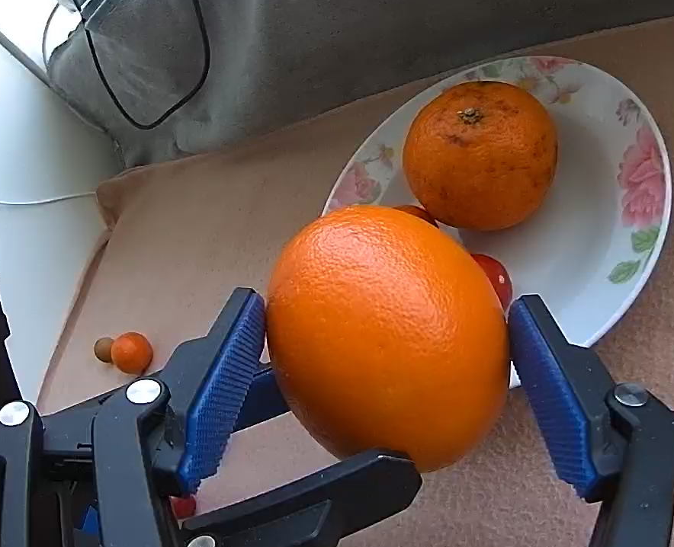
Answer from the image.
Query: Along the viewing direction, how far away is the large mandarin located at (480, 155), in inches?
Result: 7.1 inches
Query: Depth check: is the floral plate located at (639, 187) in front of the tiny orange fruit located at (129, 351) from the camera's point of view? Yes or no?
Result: Yes
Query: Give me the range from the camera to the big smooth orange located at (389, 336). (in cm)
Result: 9.9 centimetres
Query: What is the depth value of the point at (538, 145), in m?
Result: 0.175 metres
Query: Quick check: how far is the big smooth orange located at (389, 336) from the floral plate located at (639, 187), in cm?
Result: 13.0 centimetres
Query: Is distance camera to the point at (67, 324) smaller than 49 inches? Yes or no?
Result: Yes
